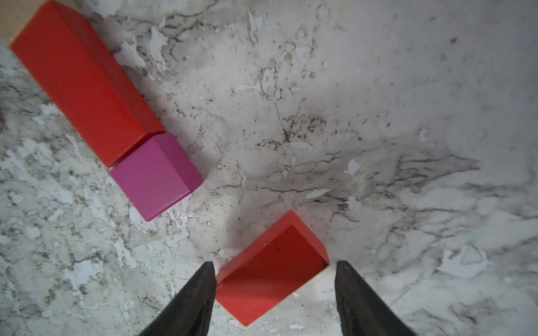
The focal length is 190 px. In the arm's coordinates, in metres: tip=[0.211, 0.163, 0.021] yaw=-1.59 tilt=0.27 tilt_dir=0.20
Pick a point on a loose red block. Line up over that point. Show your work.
Loose red block: pixel (262, 291)
Going straight down, the gripper lands at: (271, 271)
Error right in the picture ≈ -0.005 m
Error up in the picture ≈ -0.012 m
Picture right, in the arm's axes = (cos(yaw), sin(yaw)) = (cos(-1.59), sin(-1.59)) = (-0.019, -1.000)
Picture up, in the arm's axes = (-sin(yaw), cos(yaw)) = (1.000, -0.019)
Move = error right × picture right + error up × picture up = -0.005 × (-0.019, -1.000) + (-0.012) × (1.000, -0.019) = (-0.012, 0.005) m
New position = tip + move = (0.211, 0.163) + (-0.012, 0.005) = (0.199, 0.168) m
Distance to move = √((-0.012)² + 0.005²) = 0.013 m
Already lined up (within 0.02 m)? 0.013 < 0.02, so yes
